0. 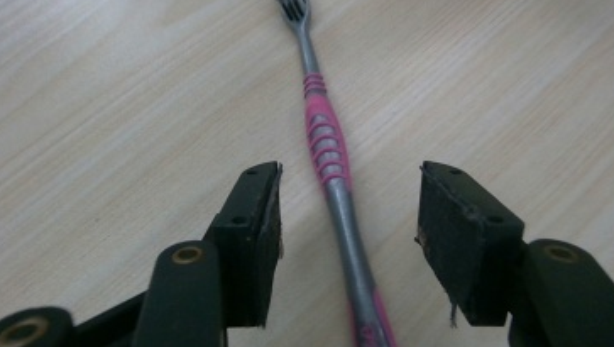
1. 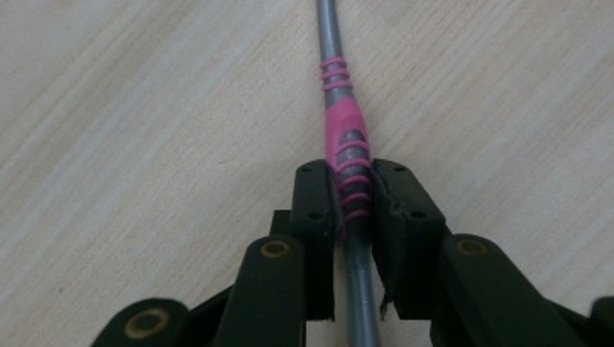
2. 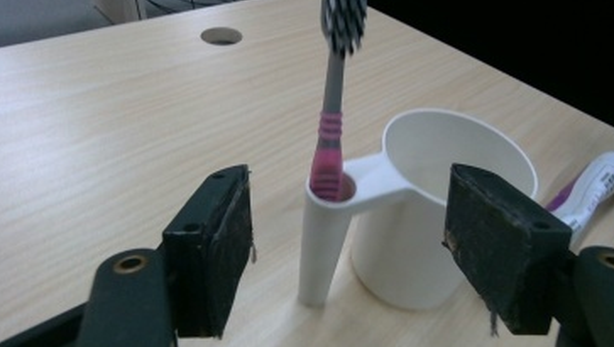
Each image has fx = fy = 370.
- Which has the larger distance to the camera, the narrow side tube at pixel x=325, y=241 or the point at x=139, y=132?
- the point at x=139, y=132
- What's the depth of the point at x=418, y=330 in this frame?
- around 8.4 in
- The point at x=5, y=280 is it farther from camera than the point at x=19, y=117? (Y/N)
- N
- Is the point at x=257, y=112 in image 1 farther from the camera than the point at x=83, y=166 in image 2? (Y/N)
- N
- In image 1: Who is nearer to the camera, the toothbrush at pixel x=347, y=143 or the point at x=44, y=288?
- the toothbrush at pixel x=347, y=143
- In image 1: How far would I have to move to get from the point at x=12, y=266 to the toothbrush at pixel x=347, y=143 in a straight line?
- around 4.4 in
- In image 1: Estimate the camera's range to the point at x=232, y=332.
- around 2.1 in
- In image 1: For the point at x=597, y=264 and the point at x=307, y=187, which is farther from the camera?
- the point at x=597, y=264
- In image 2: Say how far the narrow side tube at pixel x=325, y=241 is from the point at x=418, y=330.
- around 3.9 in
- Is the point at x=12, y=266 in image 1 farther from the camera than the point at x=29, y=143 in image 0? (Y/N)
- N
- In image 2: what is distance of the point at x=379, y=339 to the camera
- around 8.2 in
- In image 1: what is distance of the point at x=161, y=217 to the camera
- around 4.5 in
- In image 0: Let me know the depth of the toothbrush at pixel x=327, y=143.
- around 5.2 in
